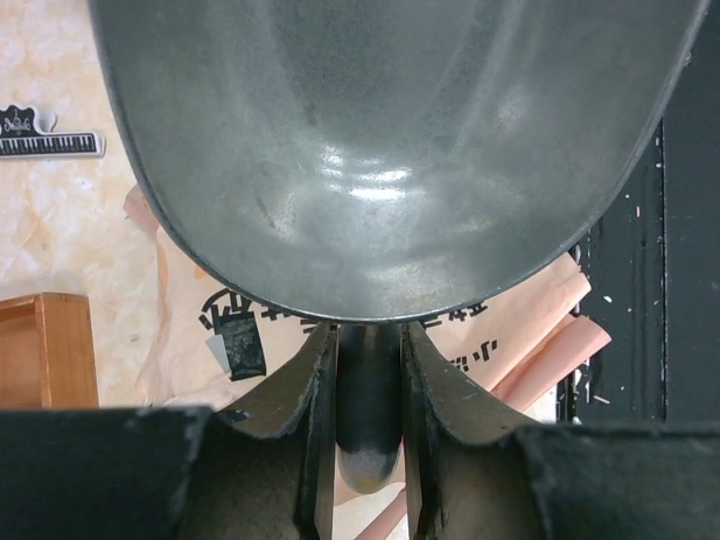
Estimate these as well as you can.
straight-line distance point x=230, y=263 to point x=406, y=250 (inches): 1.7
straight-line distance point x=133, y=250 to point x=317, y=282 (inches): 13.5
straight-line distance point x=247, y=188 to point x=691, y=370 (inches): 13.5
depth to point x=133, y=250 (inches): 15.4
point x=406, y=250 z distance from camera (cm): 11.2
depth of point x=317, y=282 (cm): 10.4
